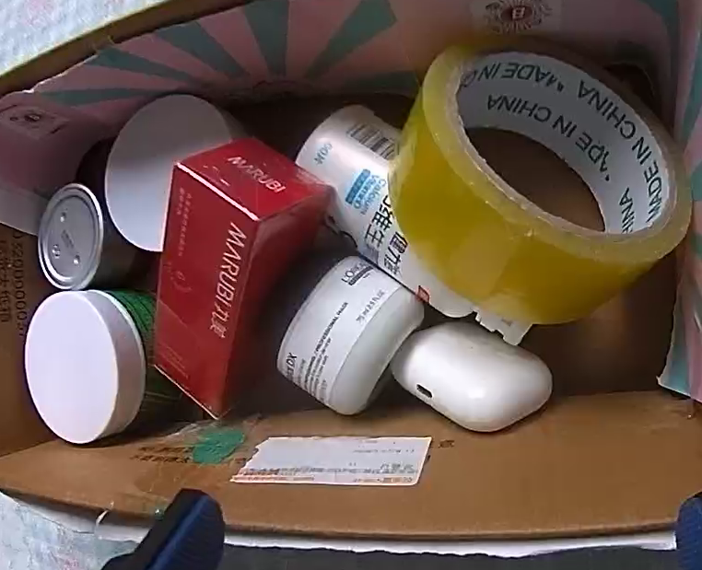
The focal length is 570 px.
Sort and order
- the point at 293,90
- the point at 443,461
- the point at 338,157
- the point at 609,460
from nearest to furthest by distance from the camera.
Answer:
the point at 609,460, the point at 443,461, the point at 338,157, the point at 293,90

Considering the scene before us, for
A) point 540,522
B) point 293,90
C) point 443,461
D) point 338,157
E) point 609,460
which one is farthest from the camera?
point 293,90

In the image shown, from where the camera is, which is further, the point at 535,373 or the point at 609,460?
the point at 535,373

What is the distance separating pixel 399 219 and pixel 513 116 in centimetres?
6.5

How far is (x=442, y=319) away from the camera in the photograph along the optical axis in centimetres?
19.7

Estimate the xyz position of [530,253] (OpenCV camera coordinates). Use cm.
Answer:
(4.9, -0.9, 14.9)

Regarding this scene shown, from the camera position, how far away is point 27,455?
0.749 feet

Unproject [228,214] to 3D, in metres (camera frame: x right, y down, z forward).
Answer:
(-0.039, -0.023, 0.176)

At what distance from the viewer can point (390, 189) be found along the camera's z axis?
0.185 meters

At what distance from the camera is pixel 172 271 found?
0.662ft

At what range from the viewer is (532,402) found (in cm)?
18.5

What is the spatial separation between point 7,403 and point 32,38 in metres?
0.248

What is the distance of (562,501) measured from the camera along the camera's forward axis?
5.37 inches

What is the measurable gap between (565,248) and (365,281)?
7.5cm

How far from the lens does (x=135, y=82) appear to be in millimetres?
212

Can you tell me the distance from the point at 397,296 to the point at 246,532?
0.301ft

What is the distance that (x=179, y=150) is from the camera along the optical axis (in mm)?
223

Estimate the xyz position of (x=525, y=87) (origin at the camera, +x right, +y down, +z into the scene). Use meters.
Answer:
(0.060, -0.072, 0.188)

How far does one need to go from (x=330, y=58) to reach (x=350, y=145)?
0.036 metres

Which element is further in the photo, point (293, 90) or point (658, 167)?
point (293, 90)

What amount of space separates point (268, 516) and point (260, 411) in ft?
0.288

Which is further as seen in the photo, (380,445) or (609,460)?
(380,445)

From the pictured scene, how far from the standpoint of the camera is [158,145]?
22.6 cm
